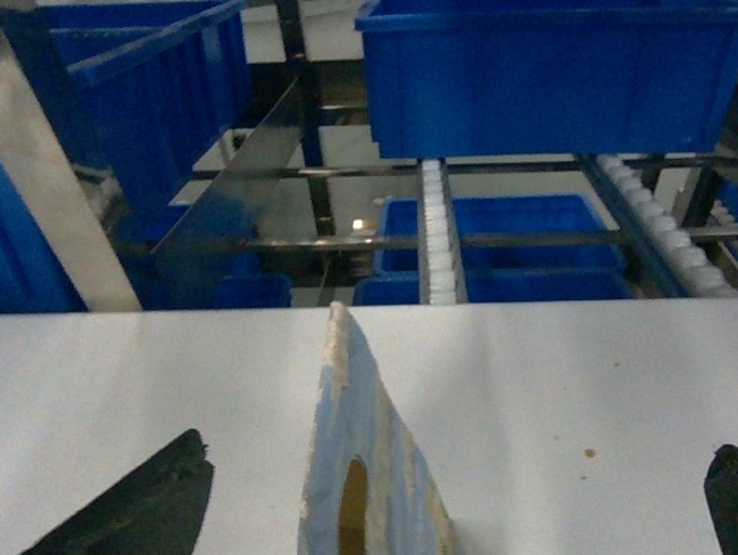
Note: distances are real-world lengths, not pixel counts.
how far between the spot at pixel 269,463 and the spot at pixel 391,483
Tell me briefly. roughly 0.155 meters
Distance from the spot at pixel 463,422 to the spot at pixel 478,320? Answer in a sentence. It comes to 0.078 meters.
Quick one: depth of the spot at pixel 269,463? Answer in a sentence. The camera is 0.310 meters from the spot at pixel 269,463.
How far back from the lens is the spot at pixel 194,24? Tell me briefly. Maybe 0.774 meters.
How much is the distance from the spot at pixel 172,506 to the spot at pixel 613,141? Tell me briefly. Straight line: 0.768 meters.
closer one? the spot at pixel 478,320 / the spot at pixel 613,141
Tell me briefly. Looks like the spot at pixel 478,320.
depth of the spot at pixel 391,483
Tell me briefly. Approximately 0.172 meters.
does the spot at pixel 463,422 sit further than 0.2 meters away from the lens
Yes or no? yes
